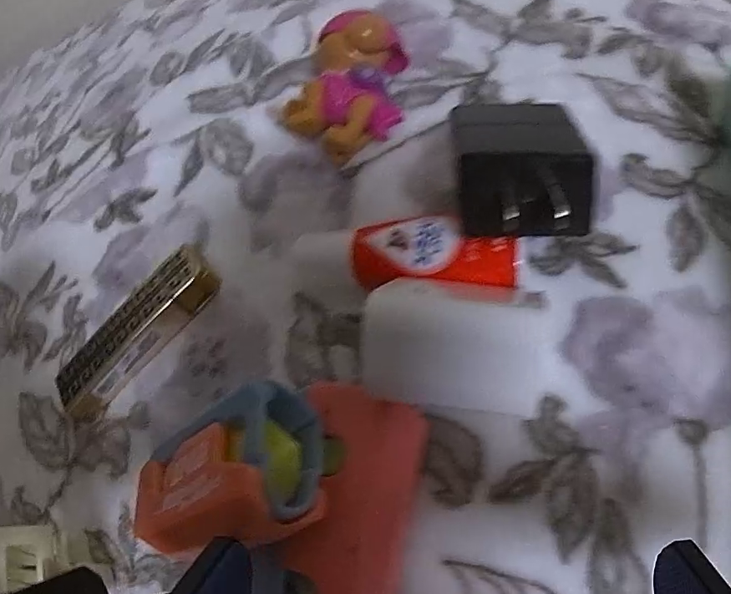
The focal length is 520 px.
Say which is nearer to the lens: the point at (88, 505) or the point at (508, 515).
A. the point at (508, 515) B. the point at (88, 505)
A. the point at (508, 515)
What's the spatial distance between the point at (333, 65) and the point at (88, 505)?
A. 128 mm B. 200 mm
B. 200 mm
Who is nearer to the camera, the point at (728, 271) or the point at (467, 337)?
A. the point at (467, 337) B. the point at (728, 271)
A. the point at (467, 337)
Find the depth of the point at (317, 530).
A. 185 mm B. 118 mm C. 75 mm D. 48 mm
B. 118 mm
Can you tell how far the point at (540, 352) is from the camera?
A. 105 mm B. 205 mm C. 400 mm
A. 105 mm
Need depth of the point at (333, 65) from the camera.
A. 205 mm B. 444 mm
A. 205 mm
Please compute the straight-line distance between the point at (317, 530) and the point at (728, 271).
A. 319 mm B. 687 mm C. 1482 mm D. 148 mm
D. 148 mm
